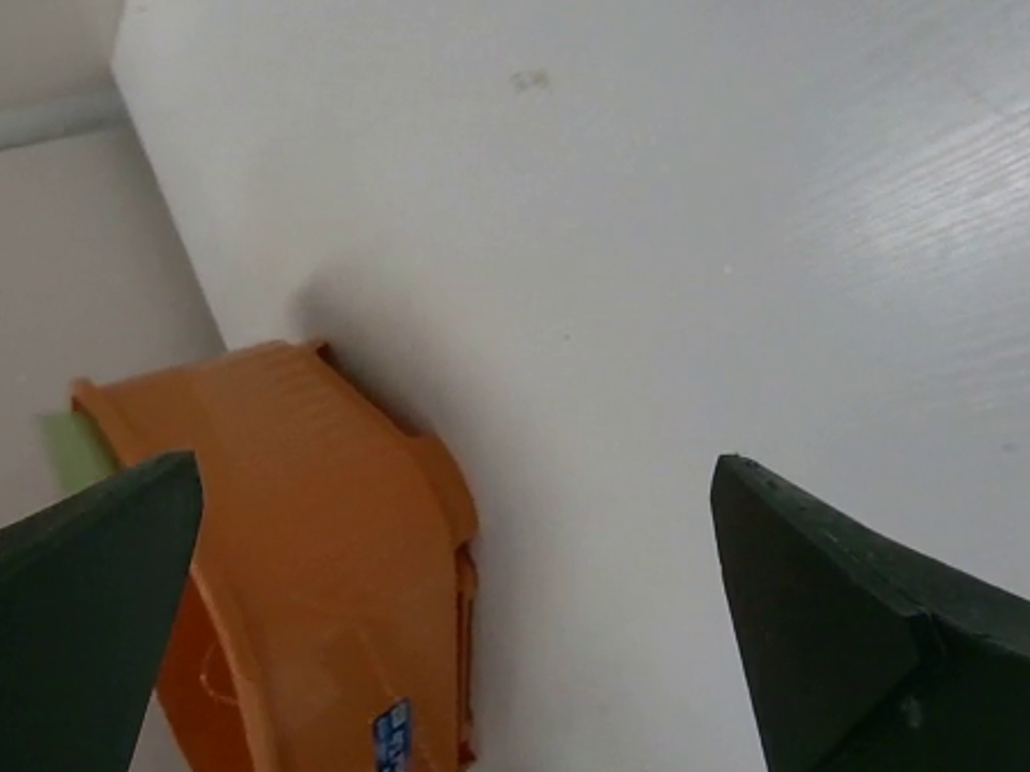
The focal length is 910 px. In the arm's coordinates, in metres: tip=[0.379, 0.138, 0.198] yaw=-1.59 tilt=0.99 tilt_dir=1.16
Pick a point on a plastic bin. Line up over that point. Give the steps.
Plastic bin: at (316, 674)
Going straight down, the gripper lands at: (1026, 227)
Offset right in the image ≈ -0.224 m
Offset up in the image ≈ -0.304 m
Image right, in the arm's axes = (cos(yaw), sin(yaw)) = (cos(-1.59), sin(-1.59)) = (-0.019, -1.000)
Image up, in the arm's axes = (-sin(yaw), cos(yaw)) = (1.000, -0.019)
Move = offset right · image right + offset up · image up = -0.224 · (-0.019, -1.000) + (-0.304) · (1.000, -0.019) = (-0.300, 0.230) m
Goal = tip + move = (0.379, 0.138) + (-0.300, 0.230) = (0.079, 0.368) m
Length of the move = √((-0.300)² + 0.230²) = 0.378 m
Lined up before moving (within 0.02 m)? 0.378 ≥ 0.02, so no
